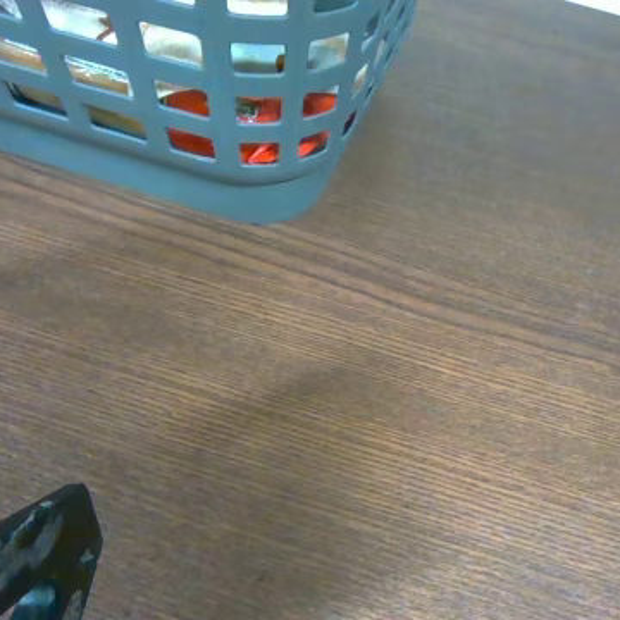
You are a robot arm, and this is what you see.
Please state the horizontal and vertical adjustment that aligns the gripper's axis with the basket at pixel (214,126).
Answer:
left: 2.9in, then up: 1.8in
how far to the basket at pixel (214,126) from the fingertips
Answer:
7.2in
